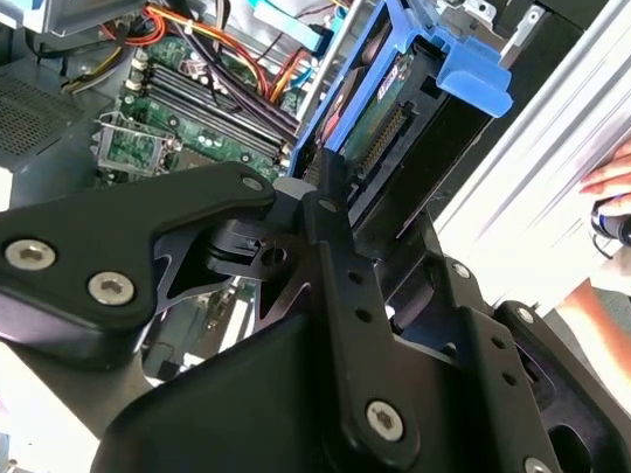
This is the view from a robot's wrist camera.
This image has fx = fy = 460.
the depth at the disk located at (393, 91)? Approx. 13.3 cm
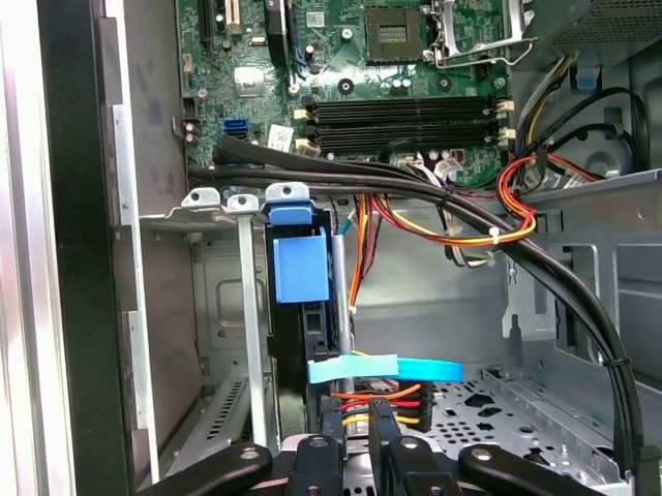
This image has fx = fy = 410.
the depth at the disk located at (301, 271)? Approx. 16.4 cm
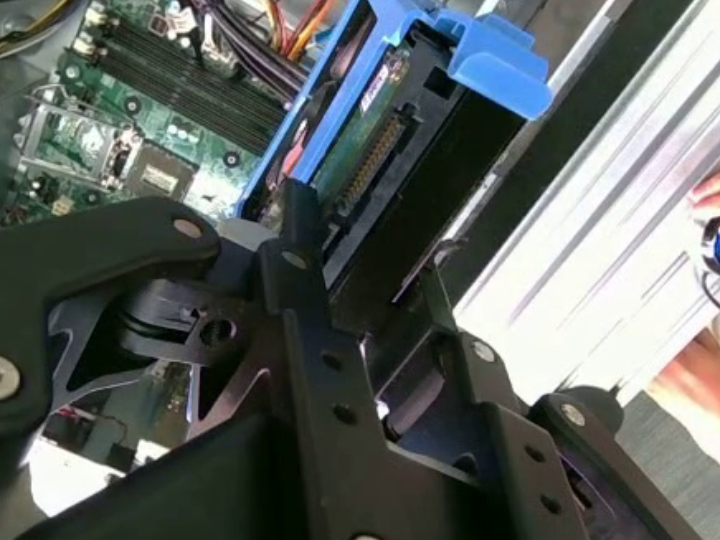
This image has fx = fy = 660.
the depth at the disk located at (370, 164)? Approx. 13.5 cm
